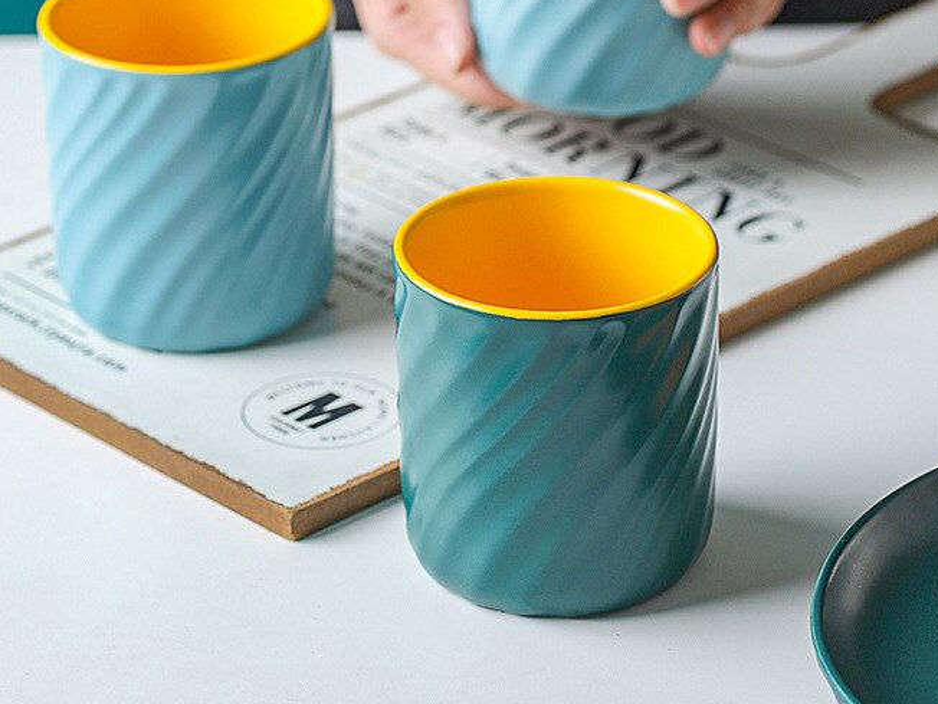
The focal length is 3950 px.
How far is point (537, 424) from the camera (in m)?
0.975
